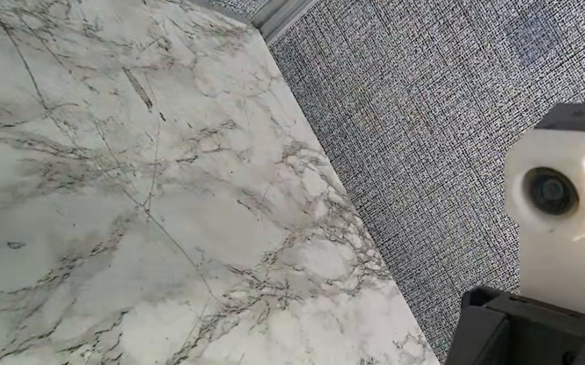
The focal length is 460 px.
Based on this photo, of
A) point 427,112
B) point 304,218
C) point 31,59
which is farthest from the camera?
point 427,112

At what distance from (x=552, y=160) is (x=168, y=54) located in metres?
0.500

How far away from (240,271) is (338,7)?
488 millimetres

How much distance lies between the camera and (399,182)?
737 millimetres

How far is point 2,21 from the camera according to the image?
445 millimetres

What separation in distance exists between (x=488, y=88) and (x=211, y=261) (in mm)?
464

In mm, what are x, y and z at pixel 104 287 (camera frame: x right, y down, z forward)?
(-124, 72, 369)

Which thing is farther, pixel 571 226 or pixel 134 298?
pixel 134 298

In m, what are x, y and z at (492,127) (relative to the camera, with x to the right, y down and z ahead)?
(0.303, -0.081, 0.650)

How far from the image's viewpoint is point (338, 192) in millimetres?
698

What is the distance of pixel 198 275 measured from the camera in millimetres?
430

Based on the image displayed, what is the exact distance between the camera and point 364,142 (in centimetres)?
76.7

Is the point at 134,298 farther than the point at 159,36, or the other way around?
the point at 159,36

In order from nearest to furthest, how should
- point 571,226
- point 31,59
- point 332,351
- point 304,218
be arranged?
point 571,226 < point 31,59 < point 332,351 < point 304,218

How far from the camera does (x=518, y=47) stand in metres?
0.626

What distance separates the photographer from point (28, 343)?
1.042ft

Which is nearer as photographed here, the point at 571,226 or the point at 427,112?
the point at 571,226

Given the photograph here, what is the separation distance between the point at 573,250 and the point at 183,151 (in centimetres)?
40.9

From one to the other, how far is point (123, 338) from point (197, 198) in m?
0.157

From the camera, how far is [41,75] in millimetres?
440

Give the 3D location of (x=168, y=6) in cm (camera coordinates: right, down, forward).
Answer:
(-13.4, -19.4, 63.3)

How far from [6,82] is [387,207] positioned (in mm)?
501

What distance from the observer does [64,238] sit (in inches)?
14.63
